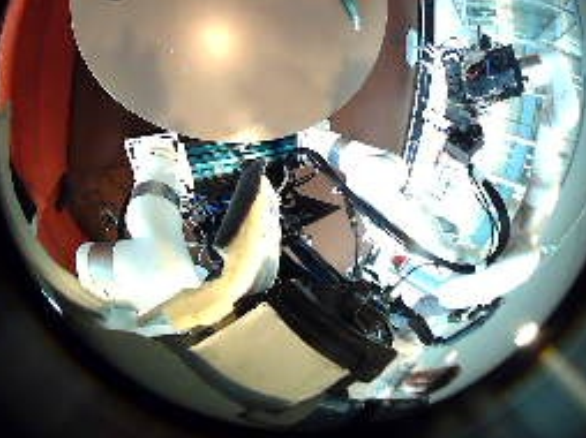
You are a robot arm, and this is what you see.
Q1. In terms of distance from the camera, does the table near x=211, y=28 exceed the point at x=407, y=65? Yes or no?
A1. no

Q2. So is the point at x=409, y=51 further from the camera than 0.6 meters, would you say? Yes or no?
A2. yes

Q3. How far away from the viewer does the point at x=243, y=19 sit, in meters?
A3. Somewhere near 0.160 meters.

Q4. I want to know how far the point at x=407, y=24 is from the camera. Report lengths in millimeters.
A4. Maybe 992 millimeters.

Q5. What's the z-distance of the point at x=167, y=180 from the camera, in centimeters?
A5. About 29.4 centimeters from the camera.

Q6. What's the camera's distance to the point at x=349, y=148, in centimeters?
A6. Its depth is about 40.4 centimeters.

